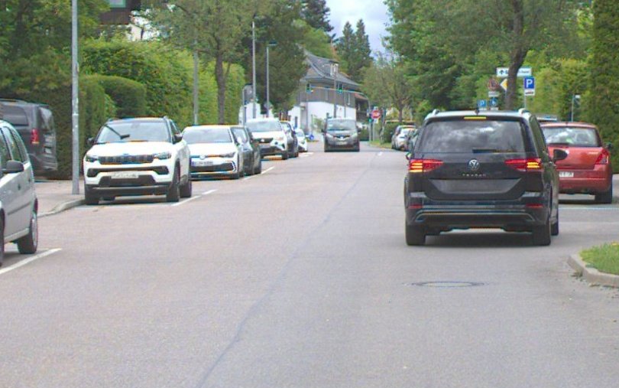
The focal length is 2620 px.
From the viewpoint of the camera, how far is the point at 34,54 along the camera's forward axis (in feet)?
227

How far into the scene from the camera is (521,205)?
30603mm

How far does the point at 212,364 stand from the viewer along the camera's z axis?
16444 mm

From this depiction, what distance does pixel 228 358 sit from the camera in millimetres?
16752
